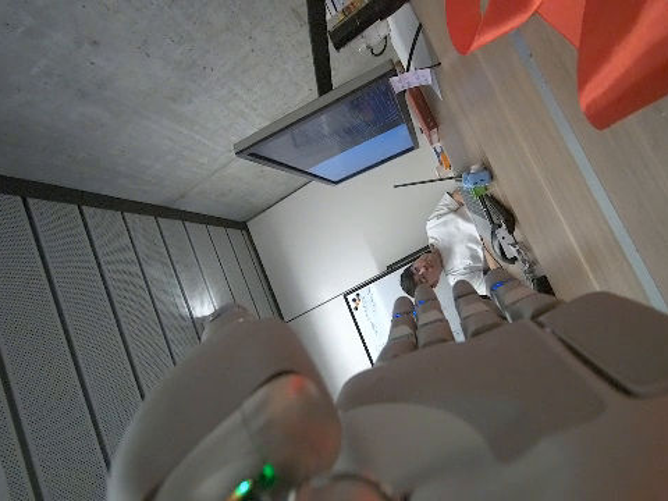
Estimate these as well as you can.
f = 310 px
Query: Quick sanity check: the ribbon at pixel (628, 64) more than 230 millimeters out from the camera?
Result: No
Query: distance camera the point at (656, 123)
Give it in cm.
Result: Approx. 15.7 centimeters
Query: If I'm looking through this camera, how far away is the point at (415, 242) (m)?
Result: Approx. 2.292 meters
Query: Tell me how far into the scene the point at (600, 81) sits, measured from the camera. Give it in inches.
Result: Approx. 5.6 inches
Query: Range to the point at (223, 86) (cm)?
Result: Approx. 143.0 centimeters
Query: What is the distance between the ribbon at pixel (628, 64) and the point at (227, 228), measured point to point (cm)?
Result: Approx. 262.4 centimeters
